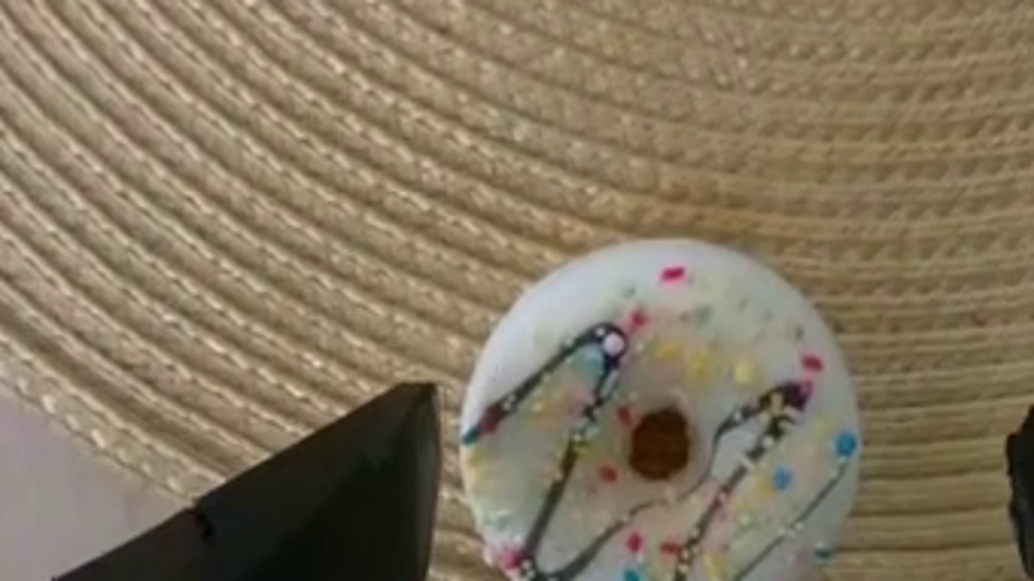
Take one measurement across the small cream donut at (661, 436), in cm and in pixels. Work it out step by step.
True size ≈ 4.7 cm
Edge pixels: (469, 503), (850, 376)
Size in pixels = √((850 - 469)² + (503 - 376)²) = 402 px
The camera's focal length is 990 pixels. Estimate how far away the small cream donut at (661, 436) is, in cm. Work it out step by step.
Depth = focal length · true size / size in pixels = 990 · 4.7 / 402 = 11.6 cm
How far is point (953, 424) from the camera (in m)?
0.131
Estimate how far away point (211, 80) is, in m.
0.129
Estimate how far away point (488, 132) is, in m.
0.129
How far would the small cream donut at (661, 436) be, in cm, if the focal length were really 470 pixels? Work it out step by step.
Depth = focal length · true size / size in pixels = 470 · 4.7 / 402 = 5.5 cm
